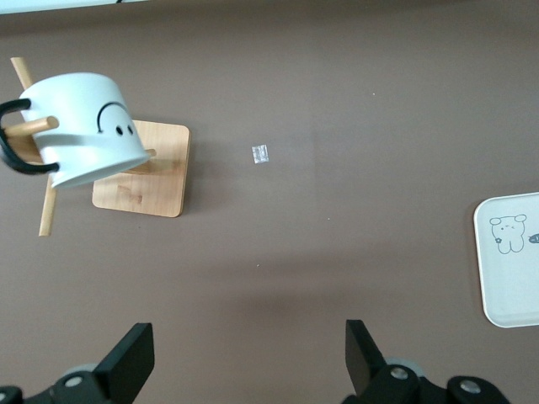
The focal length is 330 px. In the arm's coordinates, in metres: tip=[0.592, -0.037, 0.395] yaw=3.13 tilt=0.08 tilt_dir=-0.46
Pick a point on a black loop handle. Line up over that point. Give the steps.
Black loop handle: pixel (8, 155)
Where the gripper would land: (282, 229)
Gap right in the picture ≈ -0.205 m
Gap up in the picture ≈ 0.102 m
Picture right, in the arm's axes = (cos(yaw), sin(yaw)) = (cos(3.13), sin(3.13)) = (-1.000, 0.012)
Picture up, in the arm's axes = (-sin(yaw), cos(yaw)) = (-0.012, -1.000)
Move = gap right * picture right + gap up * picture up = -0.205 * (-1.000, 0.012) + 0.102 * (-0.012, -1.000) = (0.204, -0.104) m
Target = tip + move = (0.592, -0.037) + (0.204, -0.104) = (0.796, -0.141) m
Length of the move = sqrt(0.204^2 + (-0.104)^2) = 0.229 m
Lined up before the move (within 0.02 m)? 0.229 >= 0.02, so no
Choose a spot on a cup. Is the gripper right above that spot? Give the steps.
Cup: pixel (94, 145)
Where the gripper would land: (282, 229)
Gap right in the picture ≈ -0.161 m
Gap up in the picture ≈ 0.114 m
Picture right, in the arm's axes = (cos(yaw), sin(yaw)) = (cos(3.13), sin(3.13)) = (-1.000, 0.012)
Picture up, in the arm's axes = (-sin(yaw), cos(yaw)) = (-0.012, -1.000)
Move = gap right * picture right + gap up * picture up = -0.161 * (-1.000, 0.012) + 0.114 * (-0.012, -1.000) = (0.160, -0.116) m
Target = tip + move = (0.592, -0.037) + (0.160, -0.116) = (0.752, -0.153) m
Length of the move = sqrt(0.160^2 + (-0.116)^2) = 0.198 m
Lined up (within 0.02 m)? 0.198 >= 0.02, so no
